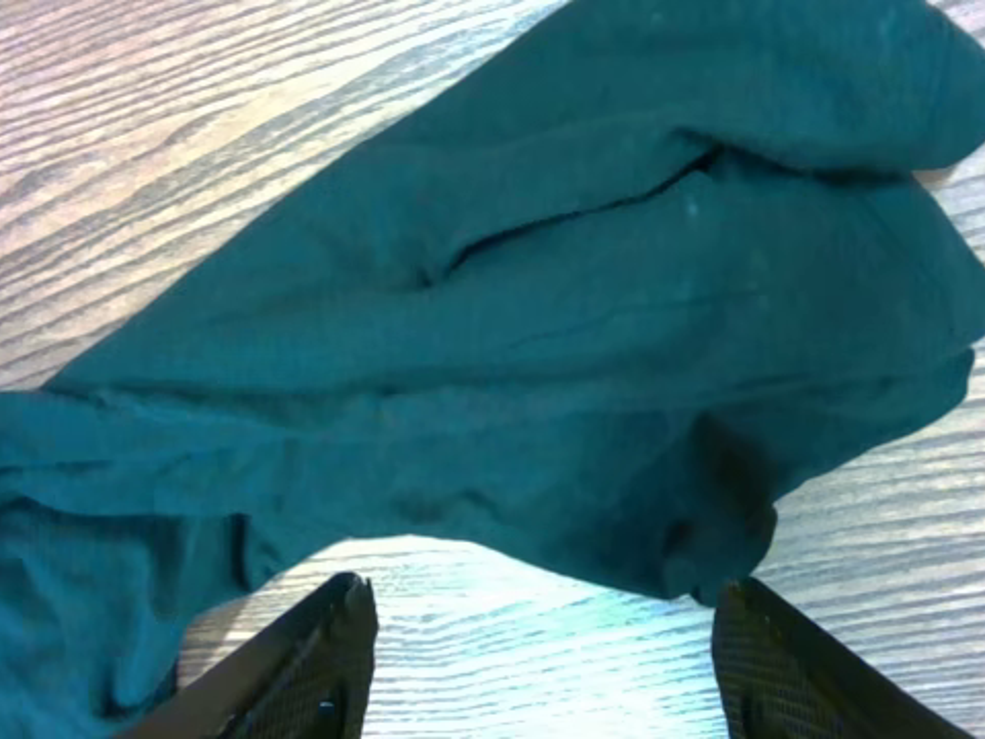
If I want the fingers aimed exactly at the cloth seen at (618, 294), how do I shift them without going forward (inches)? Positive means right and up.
(0.9, 0.4)
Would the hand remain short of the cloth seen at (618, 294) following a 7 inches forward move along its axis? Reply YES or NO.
NO
